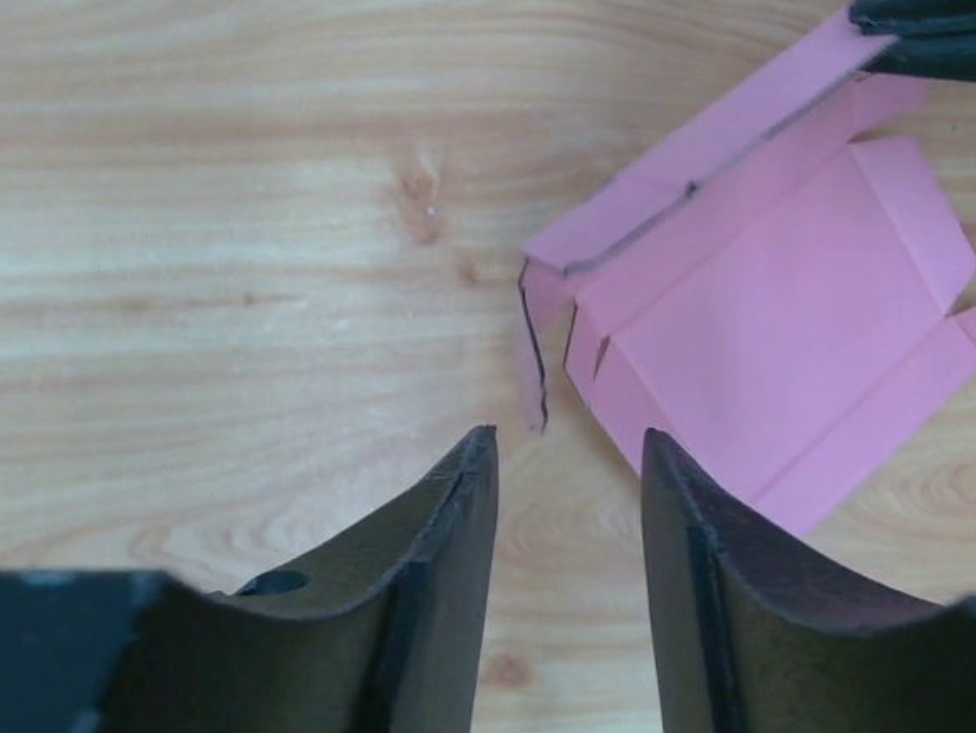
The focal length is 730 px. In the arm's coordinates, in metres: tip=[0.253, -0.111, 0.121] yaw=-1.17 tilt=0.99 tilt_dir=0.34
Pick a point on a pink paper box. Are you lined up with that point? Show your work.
Pink paper box: at (762, 264)
Spot straight below the gripper: (535, 438)
Error right in the picture ≈ 0.078 m
Error up in the picture ≈ 0.063 m
Picture right, in the arm's axes = (cos(yaw), sin(yaw)) = (cos(-1.17), sin(-1.17)) = (0.390, -0.921)
Picture up, in the arm's axes = (-sin(yaw), cos(yaw)) = (0.921, 0.390)
Move = error right × picture right + error up × picture up = 0.078 × (0.390, -0.921) + 0.063 × (0.921, 0.390) = (0.088, -0.047) m
New position = tip + move = (0.253, -0.111) + (0.088, -0.047) = (0.341, -0.158) m
Length of the move = √(0.088² + (-0.047)²) = 0.100 m
Lined up (within 0.02 m)? 0.100 ≥ 0.02, so no
